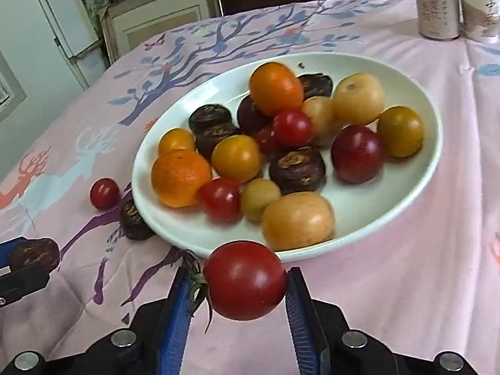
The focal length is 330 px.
**Question:** What's the actual width across the red cherry tomato seen at column 245, row 281?
**Answer:** 29 mm

**Question:** What's the camera's distance to the red cherry tomato seen at column 245, row 281?
**Answer:** 109 mm

